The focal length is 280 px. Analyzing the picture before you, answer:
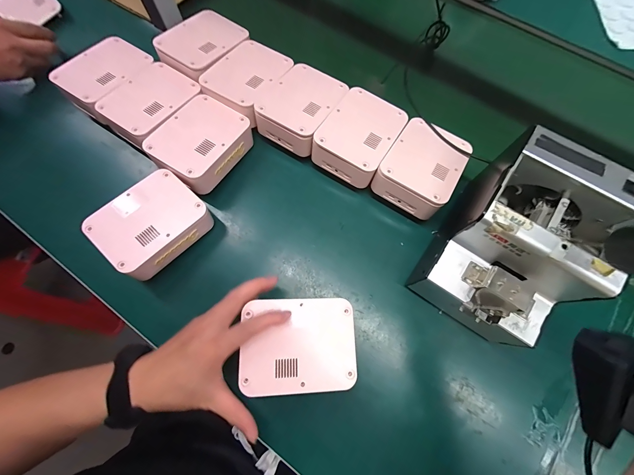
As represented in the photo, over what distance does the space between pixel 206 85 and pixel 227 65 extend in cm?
5.0

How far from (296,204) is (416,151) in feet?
0.608

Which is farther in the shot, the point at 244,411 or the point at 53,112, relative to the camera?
the point at 53,112

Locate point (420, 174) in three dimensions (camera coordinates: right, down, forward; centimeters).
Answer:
(13.5, -8.3, 36.2)

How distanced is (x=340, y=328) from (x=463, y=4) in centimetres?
75.0

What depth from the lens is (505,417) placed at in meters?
0.331

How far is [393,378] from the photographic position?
1.150 ft

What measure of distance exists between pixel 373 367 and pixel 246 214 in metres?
0.276

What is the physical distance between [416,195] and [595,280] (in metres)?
0.186

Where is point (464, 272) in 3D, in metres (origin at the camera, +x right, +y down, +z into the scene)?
(0.161, 0.038, 0.302)

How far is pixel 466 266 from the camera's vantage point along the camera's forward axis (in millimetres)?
304

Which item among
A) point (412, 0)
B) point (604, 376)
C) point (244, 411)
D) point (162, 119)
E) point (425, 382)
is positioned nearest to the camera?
point (604, 376)

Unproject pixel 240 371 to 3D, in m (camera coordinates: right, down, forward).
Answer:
(-0.081, 0.140, 0.289)

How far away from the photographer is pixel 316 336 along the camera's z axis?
0.309 m

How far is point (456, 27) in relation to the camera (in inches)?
25.65

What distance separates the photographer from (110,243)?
0.339m

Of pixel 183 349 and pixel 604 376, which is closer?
pixel 604 376

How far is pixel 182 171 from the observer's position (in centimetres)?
36.3

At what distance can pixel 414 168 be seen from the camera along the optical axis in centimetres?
36.6

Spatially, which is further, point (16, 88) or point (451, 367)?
point (16, 88)

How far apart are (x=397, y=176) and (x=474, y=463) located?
346 mm

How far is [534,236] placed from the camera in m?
0.245

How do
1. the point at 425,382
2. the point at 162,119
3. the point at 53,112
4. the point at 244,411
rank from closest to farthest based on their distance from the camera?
the point at 244,411 < the point at 425,382 < the point at 162,119 < the point at 53,112
